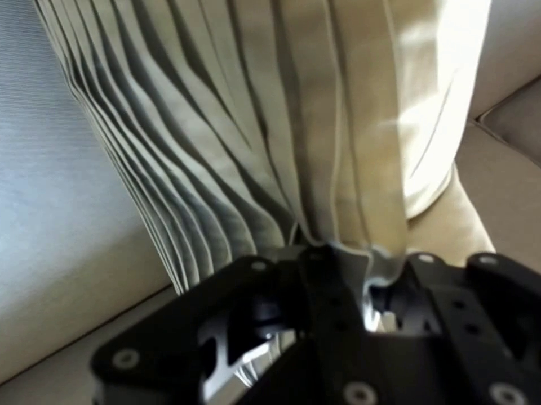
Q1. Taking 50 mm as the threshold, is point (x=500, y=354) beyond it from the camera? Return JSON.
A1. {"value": true}

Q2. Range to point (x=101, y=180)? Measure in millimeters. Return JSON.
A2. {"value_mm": 401}

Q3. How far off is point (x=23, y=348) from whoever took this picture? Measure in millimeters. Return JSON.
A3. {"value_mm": 474}

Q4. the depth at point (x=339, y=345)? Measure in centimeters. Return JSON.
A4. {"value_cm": 8.2}

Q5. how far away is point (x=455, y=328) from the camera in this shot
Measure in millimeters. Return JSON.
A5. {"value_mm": 91}

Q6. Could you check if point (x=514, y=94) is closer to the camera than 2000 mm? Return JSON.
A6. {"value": true}

